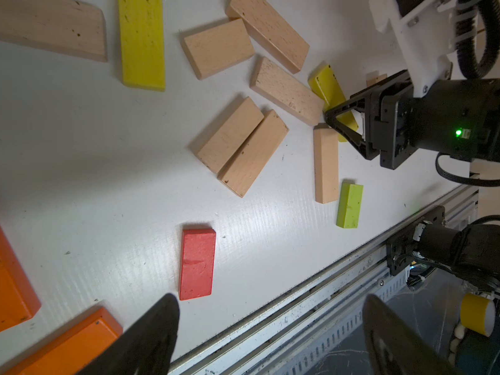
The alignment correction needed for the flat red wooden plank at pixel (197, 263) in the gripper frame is 7 cm to the left and 6 cm down.
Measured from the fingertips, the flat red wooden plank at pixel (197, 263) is 12 cm away.
